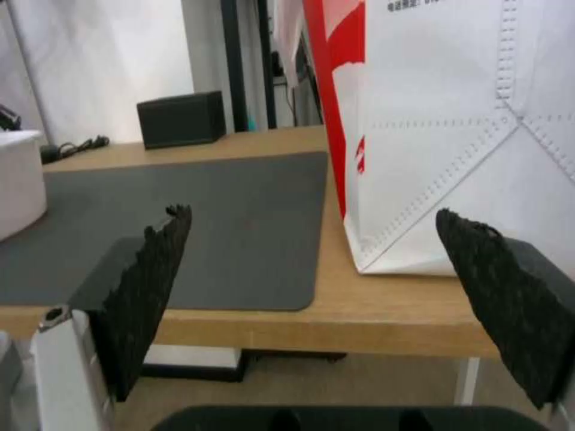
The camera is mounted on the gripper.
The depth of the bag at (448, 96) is 0.20 metres.
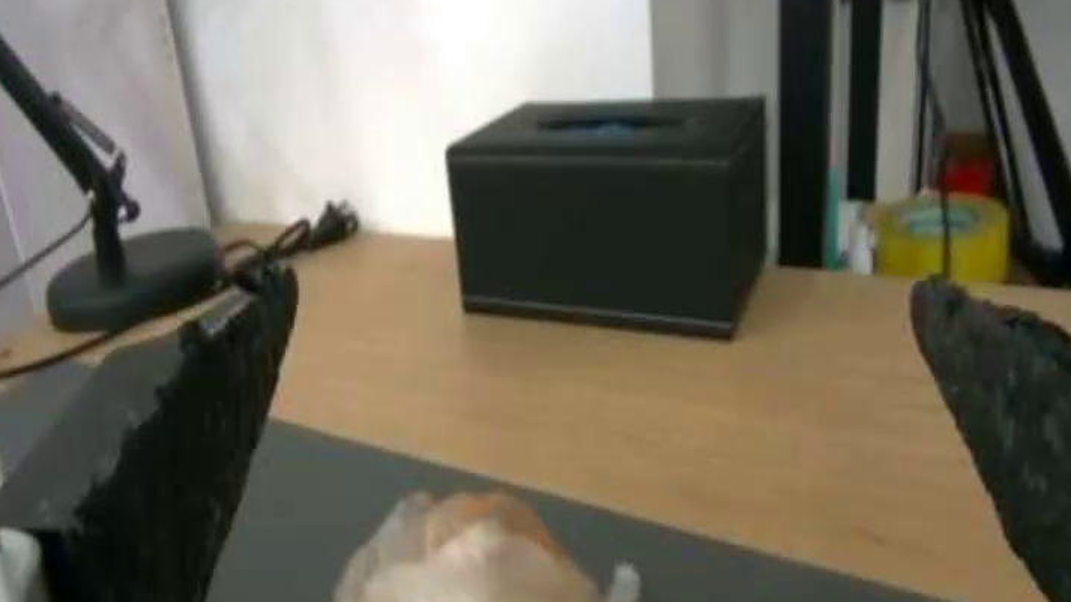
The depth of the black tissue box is 0.48 metres.
